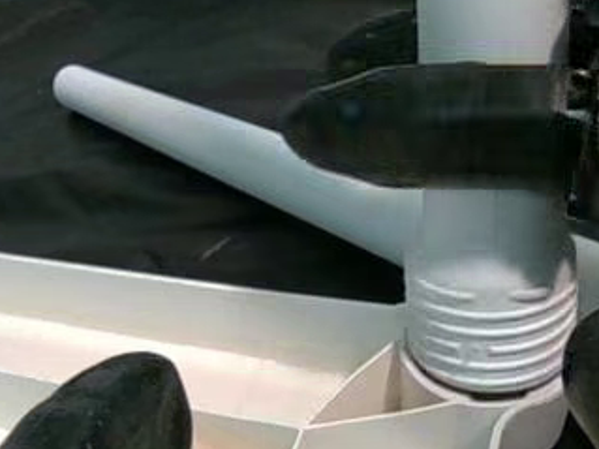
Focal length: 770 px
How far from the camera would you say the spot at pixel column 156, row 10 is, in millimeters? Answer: about 522 millimeters
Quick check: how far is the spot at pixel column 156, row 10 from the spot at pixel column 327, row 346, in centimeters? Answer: about 34.3 centimeters
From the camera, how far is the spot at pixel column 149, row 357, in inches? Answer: about 3.8 inches
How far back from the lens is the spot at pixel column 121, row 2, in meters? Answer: about 0.536 meters
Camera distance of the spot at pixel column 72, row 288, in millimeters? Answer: about 277 millimeters
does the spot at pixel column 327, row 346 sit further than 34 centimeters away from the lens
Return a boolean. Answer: false
